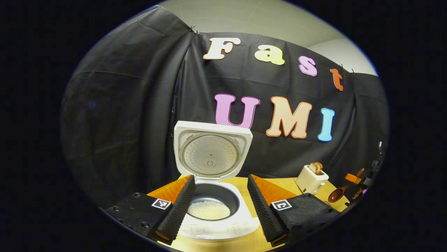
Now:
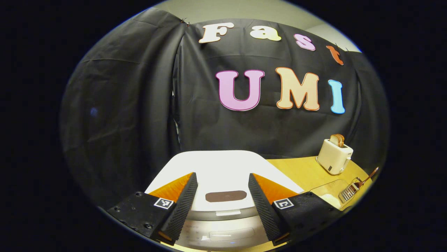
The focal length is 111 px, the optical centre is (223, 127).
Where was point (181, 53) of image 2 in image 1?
[184, 68]
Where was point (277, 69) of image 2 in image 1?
[272, 98]
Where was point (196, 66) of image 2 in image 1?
[197, 85]
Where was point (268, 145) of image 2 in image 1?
[254, 166]
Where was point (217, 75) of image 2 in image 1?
[216, 96]
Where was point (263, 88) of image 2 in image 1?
[256, 115]
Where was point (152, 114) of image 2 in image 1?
[152, 130]
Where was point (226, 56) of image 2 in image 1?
[226, 79]
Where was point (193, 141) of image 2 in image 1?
hidden
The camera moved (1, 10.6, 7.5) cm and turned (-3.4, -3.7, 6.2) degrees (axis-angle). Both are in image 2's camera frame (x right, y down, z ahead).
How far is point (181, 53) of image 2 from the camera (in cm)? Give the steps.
In image 1: (184, 68)
Lens distortion: too large to triangulate
Depth by eye ≈ 54.0 cm
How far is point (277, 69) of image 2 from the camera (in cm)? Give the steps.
In image 1: (272, 98)
Lens distortion: too large to triangulate
Depth by eye ≈ 51.0 cm
